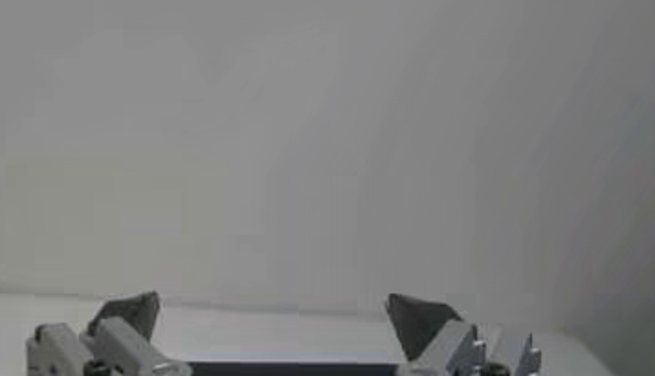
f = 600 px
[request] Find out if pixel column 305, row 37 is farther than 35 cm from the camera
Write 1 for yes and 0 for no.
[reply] 1
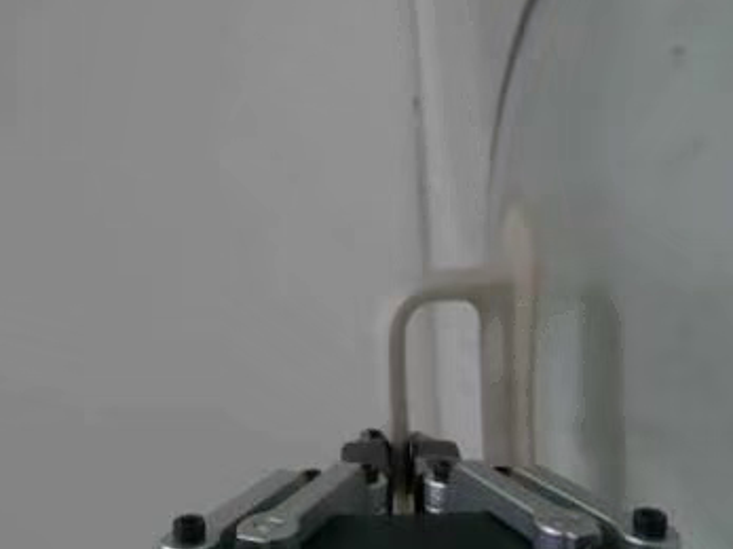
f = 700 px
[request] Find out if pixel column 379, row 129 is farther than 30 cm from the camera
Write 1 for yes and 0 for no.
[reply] 1
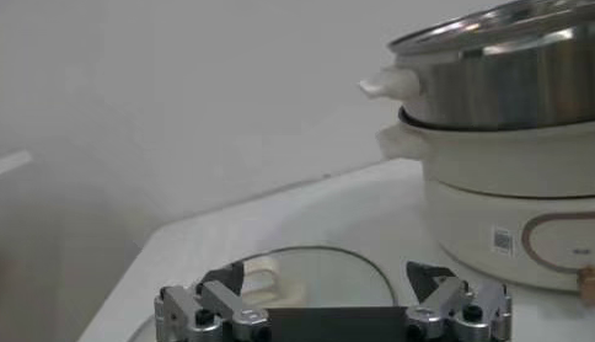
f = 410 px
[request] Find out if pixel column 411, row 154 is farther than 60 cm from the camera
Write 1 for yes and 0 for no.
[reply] 0
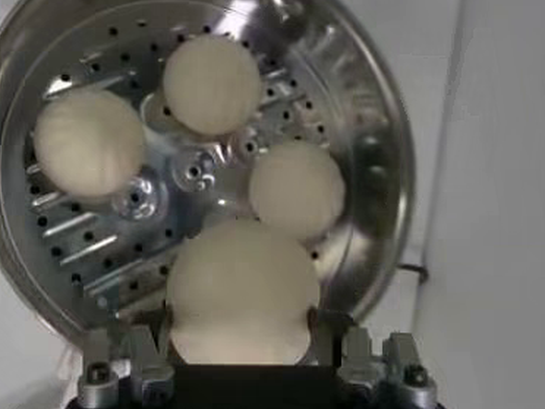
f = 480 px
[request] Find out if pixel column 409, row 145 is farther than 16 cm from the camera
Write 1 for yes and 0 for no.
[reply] 1
